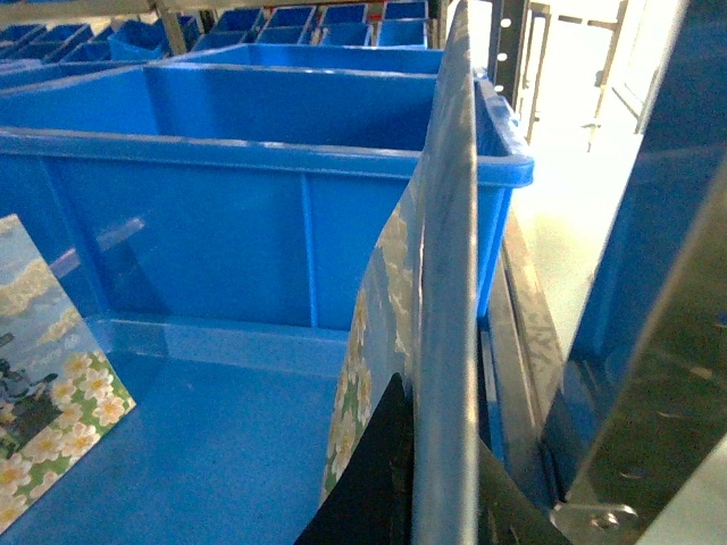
Q: Is the spot at [677, 323] farther from the camera than the spot at [669, 429]?
A: Yes B: No
A: B
Q: Guess how far the spot at [178, 486] is from the lens.
A: 567 mm B: 282 mm
A: B
Q: Would the spot at [590, 429] be farther from the viewpoint than the spot at [123, 93]?
A: Yes B: No
A: B
Q: Which sits further from the lens, the spot at [272, 259] or the spot at [328, 520]?
A: the spot at [272, 259] B: the spot at [328, 520]
A: A
